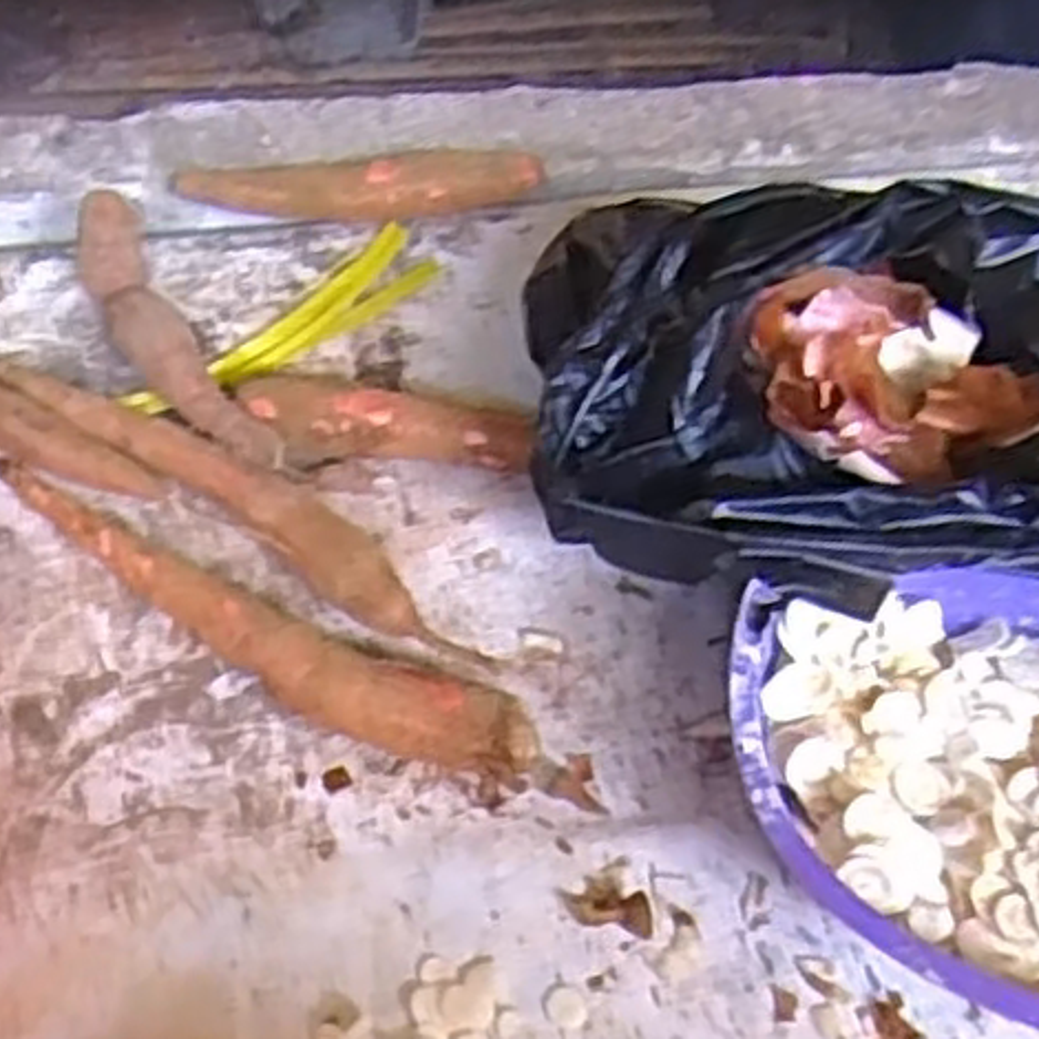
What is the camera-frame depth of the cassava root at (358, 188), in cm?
74.1
